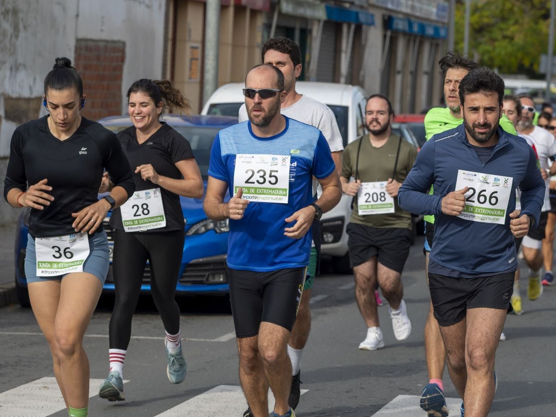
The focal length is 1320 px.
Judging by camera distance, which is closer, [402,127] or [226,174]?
[226,174]

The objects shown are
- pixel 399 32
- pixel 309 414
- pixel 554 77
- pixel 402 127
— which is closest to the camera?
pixel 309 414

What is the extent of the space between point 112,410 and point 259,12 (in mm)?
23187

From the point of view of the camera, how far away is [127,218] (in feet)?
26.2

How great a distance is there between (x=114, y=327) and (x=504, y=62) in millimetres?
52127

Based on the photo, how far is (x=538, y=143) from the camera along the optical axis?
41.8 feet

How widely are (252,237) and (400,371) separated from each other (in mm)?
3081

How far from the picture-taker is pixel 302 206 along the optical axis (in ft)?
21.5

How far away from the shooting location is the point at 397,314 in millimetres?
10042

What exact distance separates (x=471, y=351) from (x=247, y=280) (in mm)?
1133

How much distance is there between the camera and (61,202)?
6305 millimetres

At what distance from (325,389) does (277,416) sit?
207 centimetres

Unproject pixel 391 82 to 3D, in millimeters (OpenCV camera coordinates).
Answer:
(3805, -4216, 44221)

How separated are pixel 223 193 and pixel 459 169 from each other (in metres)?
1.17

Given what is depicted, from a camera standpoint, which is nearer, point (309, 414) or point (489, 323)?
point (489, 323)

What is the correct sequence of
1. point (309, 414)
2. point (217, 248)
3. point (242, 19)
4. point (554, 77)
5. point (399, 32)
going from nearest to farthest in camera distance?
point (309, 414) < point (217, 248) < point (242, 19) < point (399, 32) < point (554, 77)

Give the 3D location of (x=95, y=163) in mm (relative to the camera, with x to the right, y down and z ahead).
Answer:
(-876, -217, 6361)

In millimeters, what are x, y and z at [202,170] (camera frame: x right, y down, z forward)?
(-690, -346, 12115)

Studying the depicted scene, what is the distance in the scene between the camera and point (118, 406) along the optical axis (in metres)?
7.84

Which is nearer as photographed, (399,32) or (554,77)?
(399,32)

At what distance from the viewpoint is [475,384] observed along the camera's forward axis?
6147 mm

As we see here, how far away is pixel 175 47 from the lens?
84.9 ft

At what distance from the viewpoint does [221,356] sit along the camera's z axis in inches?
375
